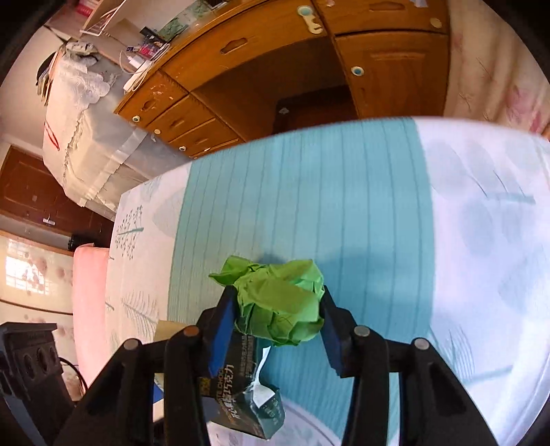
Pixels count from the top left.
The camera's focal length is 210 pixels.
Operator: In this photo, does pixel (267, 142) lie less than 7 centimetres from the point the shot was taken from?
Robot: no
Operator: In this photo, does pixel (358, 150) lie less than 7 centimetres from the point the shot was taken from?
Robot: no
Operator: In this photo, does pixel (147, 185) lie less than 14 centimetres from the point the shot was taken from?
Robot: no
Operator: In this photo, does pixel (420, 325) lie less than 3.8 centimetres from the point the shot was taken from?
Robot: no
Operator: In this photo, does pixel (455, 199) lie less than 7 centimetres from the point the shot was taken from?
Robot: no
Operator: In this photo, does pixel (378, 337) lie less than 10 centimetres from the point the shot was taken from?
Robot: yes
